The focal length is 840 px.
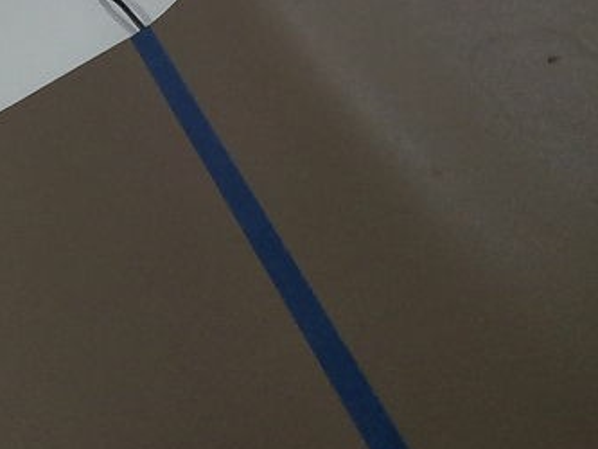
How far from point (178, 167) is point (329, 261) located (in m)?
0.07

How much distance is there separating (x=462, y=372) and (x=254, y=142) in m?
0.11

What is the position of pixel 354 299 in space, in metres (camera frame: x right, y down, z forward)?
(0.018, 0.024, 0.279)

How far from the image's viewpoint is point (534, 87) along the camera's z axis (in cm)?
30.2

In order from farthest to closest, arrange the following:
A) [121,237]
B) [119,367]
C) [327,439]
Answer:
1. [121,237]
2. [119,367]
3. [327,439]

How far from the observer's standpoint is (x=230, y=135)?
1.044ft

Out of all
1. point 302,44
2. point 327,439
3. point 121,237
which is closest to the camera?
point 327,439

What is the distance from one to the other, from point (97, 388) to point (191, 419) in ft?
0.12

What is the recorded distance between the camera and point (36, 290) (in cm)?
30.6

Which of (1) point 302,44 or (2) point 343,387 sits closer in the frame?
(2) point 343,387

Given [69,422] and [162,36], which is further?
[162,36]

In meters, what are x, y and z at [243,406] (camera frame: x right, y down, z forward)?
(-0.018, 0.058, 0.271)

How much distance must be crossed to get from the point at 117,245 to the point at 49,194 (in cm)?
4.1

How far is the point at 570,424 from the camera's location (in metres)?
0.25

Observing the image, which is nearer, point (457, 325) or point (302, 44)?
point (457, 325)

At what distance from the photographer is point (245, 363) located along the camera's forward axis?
0.909 ft

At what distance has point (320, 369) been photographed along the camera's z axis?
272 mm

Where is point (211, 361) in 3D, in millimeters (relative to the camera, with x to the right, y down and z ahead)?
(-29, 45, 280)

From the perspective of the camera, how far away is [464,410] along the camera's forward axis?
258mm

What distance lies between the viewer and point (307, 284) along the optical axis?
0.28 metres

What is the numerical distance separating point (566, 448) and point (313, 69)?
15.9 cm

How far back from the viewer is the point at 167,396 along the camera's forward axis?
0.912 ft

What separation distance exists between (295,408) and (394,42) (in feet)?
0.47
